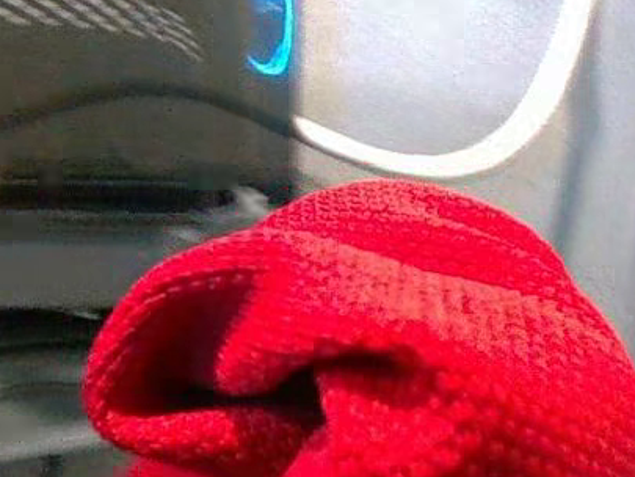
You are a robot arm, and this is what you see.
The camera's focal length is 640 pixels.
> Please report how much more distance separates the camera from pixel <618, 278> than from the knit fabric located at <397, 397>. [m] Tell me briefly.
0.584 metres, approximately.
> Camera-wise, pixel <237, 171> or pixel <367, 27>, which is closer? Answer in a sentence.
The closer one is pixel <237, 171>.
> How far off is pixel <604, 121> from whoever took this picture? [m] Answer in a sentence.
Its depth is about 0.607 metres.
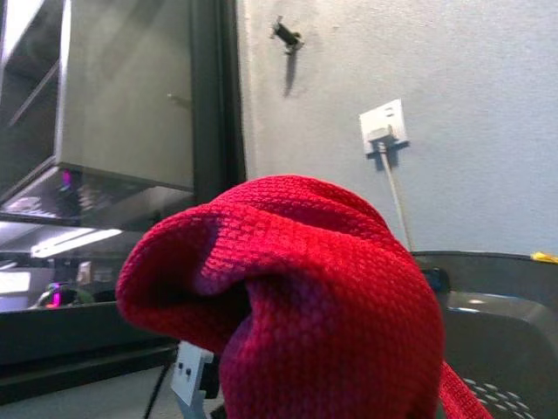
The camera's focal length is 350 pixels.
> Please report how much more distance separates the camera from the wall socket located at <384, 127> than from pixel <254, 339>. [m] Tell me briefly.
0.583 metres, approximately.
> Camera-wise, the red garment located at <305, 297> or pixel <221, 20>, which is closer? Answer in a sentence.
The closer one is the red garment located at <305, 297>.
> How far off is pixel <302, 26> from whoever took this picture? [m] Answer in a sentence.
Its depth is about 0.836 metres.
